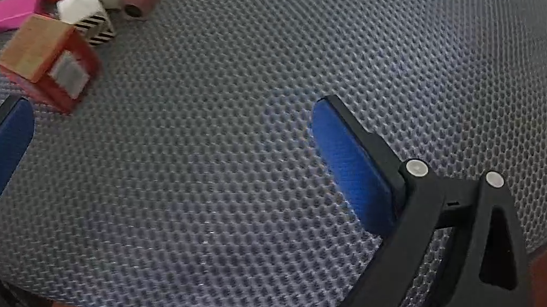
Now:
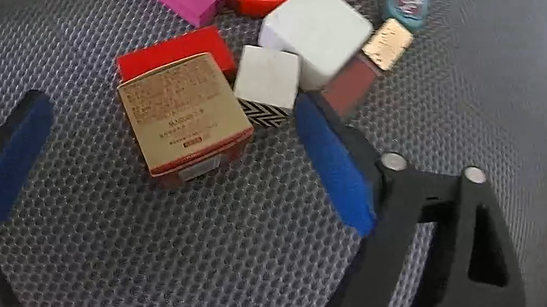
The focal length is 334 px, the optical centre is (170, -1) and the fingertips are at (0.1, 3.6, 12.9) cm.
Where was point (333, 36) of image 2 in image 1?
out of view
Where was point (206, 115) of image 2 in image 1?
[45, 35]
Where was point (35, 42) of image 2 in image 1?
out of view
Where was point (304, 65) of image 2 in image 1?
out of view
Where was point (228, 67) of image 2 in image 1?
[54, 17]
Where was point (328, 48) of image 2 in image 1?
out of view
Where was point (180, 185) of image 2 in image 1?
[76, 105]
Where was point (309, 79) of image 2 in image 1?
out of view
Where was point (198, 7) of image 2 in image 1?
[28, 10]
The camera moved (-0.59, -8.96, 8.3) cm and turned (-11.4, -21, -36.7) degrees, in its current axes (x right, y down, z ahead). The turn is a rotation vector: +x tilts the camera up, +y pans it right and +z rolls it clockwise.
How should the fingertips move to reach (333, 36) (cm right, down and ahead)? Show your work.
Match in image 1: out of view, so can't triangulate
Estimated depth ≈ 16.0 cm
Right of the camera ≈ 8.5 cm
Down from the camera ≈ 2.0 cm
From the fingertips = (right, down, depth) - fingertips = (8.5, 2.0, 16.0) - (0.1, 3.6, 12.9) = (8.4, -1.6, 3.1) cm
Is that point where the fingertips would close? no
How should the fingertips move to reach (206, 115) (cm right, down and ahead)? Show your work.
Match in image 1: (45, 35)
Lens distortion: small
Corrected for the turn = (45, 35) rotated by (11.4, 21, 36.7) degrees = (188, -69)
Parallax in y = -69 - 115 = -184 px
Pixels from centre = -69 - (-1) = -68 px
Depth = (focal length · move down - pixels from centre · move ahead) / parallax = (334 · (-8.96) - (-68) · 8.3) / (-184) = (-2992.64 - (-564.4)) / (-184) = -2428.24 / (-184) = 13.2 cm
Right of the camera ≈ 1.5 cm
Down from the camera ≈ 4.8 cm
From the fingertips = (right, down, depth) - fingertips = (1.5, 4.8, 13.2) - (0.1, 3.6, 12.9) = (1.4, 1.2, 0.3) cm
Is that point where the fingertips would close? maybe
